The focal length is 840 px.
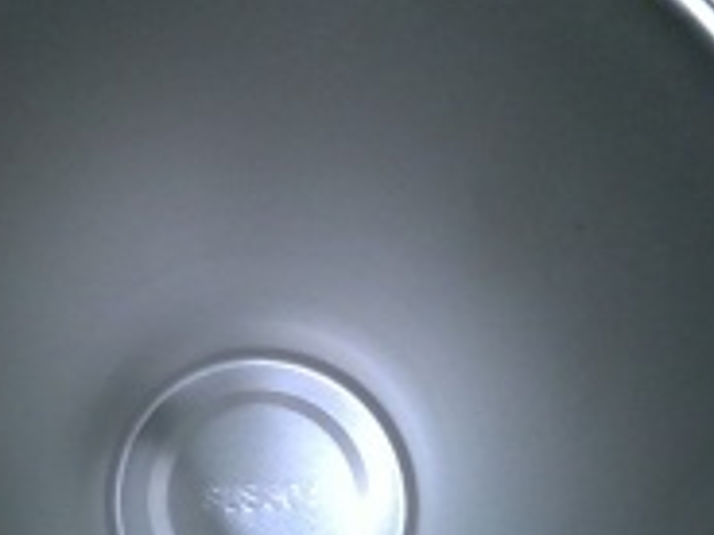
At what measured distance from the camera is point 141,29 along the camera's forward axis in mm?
85

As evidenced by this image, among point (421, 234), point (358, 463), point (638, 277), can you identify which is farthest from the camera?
point (358, 463)

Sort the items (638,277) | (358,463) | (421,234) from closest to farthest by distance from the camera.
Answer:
(638,277) < (421,234) < (358,463)

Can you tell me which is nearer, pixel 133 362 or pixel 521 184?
pixel 521 184

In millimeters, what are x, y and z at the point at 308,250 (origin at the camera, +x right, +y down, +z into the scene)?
(-7, -2, 111)

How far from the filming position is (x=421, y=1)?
8.5cm

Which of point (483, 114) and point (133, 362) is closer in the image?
point (483, 114)

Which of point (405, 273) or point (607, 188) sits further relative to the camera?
point (405, 273)

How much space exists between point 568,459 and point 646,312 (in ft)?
0.05

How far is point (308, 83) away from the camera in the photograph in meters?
0.10

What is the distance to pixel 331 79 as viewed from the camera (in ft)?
0.34

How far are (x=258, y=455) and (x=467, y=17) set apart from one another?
0.233 ft

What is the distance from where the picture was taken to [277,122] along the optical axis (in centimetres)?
10.7

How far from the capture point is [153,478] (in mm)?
124

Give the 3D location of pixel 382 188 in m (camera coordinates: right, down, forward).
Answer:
(0.003, -0.009, 0.102)

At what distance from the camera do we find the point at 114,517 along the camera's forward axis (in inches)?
4.50

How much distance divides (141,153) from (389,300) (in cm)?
3.7

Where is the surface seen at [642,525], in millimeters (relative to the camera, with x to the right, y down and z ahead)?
(21, 20, 69)

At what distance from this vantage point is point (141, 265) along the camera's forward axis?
105 mm

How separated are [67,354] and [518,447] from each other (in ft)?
0.17

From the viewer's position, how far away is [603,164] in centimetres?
8.2
